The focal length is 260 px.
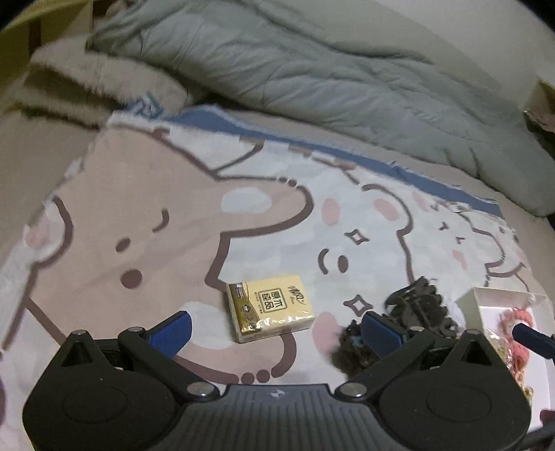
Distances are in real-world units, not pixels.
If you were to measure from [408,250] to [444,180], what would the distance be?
353mm

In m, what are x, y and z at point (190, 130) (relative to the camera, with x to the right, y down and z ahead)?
(-0.136, -0.193, 0.358)

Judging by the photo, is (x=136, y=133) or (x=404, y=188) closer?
(x=136, y=133)

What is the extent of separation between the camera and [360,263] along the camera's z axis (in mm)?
310

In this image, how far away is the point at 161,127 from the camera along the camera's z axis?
33.9 cm

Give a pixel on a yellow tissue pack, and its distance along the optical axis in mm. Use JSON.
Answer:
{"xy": [270, 311], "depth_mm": 230}

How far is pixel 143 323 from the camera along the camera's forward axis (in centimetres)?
21.4

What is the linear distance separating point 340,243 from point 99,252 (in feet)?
0.950

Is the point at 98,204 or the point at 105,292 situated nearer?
the point at 105,292

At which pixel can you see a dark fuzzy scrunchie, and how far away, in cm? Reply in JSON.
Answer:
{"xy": [350, 350], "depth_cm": 21.5}

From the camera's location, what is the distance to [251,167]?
14.31 inches

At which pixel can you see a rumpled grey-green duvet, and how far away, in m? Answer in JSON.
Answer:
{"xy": [312, 76], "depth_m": 0.486}

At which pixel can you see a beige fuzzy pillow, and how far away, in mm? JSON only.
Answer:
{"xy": [97, 80], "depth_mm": 313}

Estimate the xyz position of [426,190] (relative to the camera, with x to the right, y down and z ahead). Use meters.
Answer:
(0.311, -0.133, 0.467)

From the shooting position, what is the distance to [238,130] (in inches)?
15.67

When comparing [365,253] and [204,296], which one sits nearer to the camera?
[204,296]

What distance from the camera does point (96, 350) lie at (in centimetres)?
6.9

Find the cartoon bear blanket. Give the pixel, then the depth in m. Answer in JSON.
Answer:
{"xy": [146, 208], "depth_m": 0.290}

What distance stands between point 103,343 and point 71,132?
508mm

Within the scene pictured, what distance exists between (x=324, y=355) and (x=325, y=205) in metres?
0.203

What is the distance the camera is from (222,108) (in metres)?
0.515

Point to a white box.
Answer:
(481, 302)

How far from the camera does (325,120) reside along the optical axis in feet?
1.709
